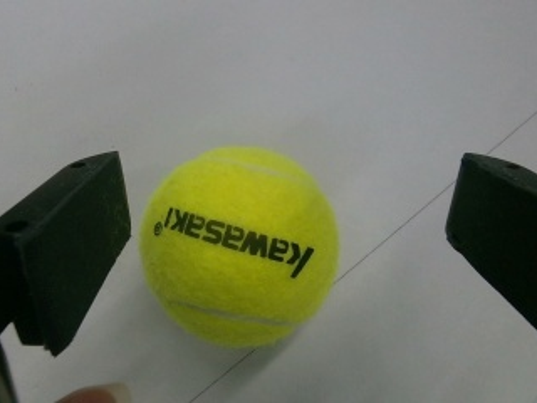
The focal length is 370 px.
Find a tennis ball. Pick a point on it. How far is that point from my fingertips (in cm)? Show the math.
Where the fingertips would meet: pixel (280, 185), depth ≈ 10.8 cm
Tennis ball: pixel (239, 244), depth ≈ 9.6 cm
Forward = object depth − fingertip depth = 9.6 − 10.8 = -1.2 cm
Right of the fingertips ≈ -1.1 cm
Down from the fingertips ≈ 1.6 cm
Distance = √(forward² + right² + down²) = √((-1.2)² + (-1.1)² + 1.6²) = 2.3 cm
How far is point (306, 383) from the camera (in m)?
0.146
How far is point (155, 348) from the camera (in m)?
0.141
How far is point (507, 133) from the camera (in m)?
0.194
